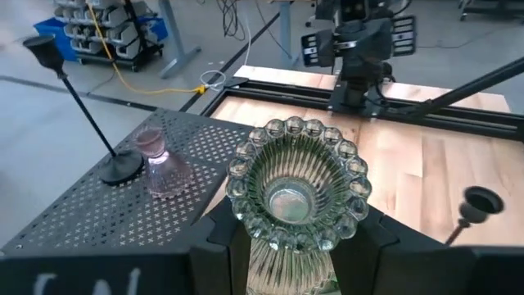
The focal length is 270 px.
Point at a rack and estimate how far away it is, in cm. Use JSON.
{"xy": [129, 38], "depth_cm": 268.6}
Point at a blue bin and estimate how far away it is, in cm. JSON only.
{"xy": [50, 27], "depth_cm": 296.7}
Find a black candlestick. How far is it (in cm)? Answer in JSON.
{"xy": [120, 168], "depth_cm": 40.0}
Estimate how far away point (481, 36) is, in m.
2.804
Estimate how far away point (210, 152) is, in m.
0.432
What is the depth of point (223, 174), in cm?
39.6
